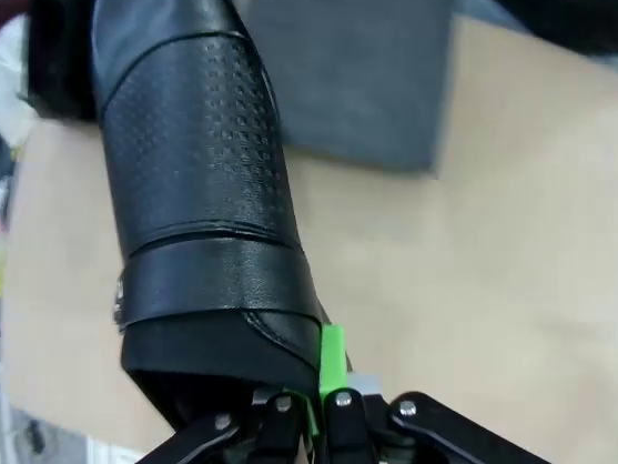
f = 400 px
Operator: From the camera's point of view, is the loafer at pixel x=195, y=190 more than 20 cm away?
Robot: No
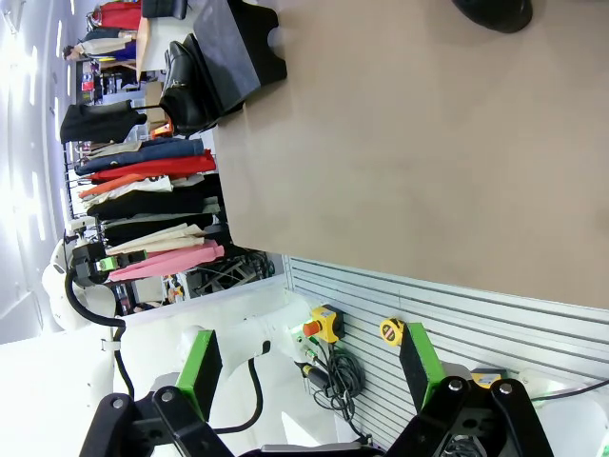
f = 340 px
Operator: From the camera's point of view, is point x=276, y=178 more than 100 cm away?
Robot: No
